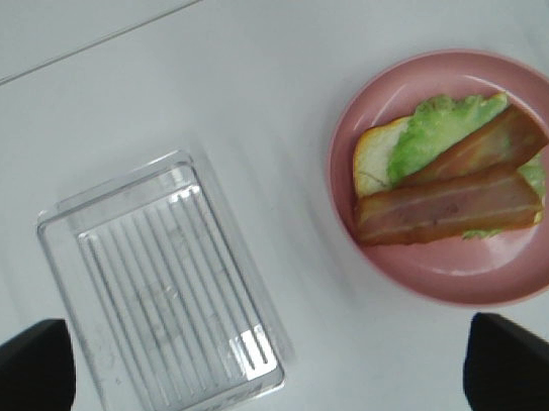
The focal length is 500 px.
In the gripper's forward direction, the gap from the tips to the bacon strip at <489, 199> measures two hundred fifty-four millimetres.
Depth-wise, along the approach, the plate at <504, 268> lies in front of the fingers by two hundred fifty millimetres.
